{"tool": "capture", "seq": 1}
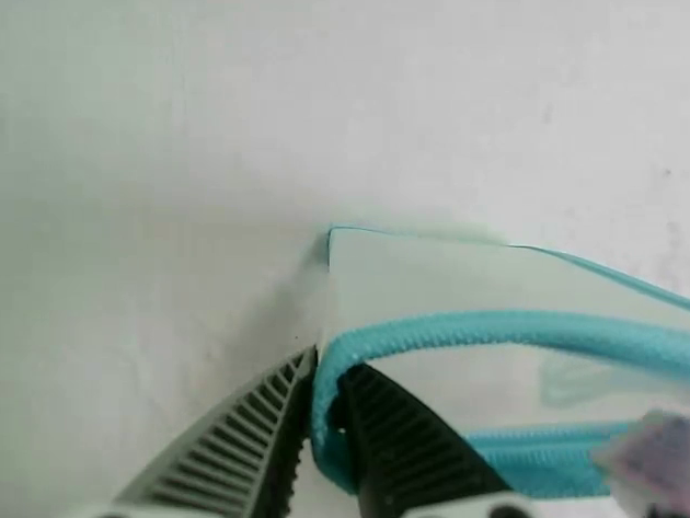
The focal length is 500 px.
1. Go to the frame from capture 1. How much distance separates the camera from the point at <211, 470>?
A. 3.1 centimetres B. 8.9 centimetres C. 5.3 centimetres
B
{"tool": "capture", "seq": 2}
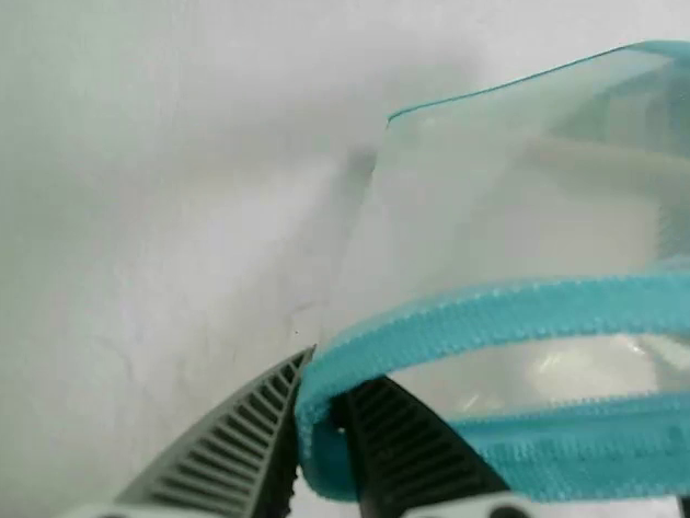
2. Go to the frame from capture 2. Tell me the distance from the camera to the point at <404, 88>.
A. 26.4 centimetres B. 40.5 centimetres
A
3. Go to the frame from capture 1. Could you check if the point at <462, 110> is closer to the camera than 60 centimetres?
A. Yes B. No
A
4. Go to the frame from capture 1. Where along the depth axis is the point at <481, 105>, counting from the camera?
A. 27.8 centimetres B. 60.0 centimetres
A
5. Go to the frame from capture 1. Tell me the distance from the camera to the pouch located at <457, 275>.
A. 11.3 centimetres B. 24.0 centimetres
B
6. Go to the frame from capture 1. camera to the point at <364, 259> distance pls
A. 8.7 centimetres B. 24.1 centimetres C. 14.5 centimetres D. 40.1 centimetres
B
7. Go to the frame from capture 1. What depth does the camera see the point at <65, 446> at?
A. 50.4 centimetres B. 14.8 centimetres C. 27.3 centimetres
C
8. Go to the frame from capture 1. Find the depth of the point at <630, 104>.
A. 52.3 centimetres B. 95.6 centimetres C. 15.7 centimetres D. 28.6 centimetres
D
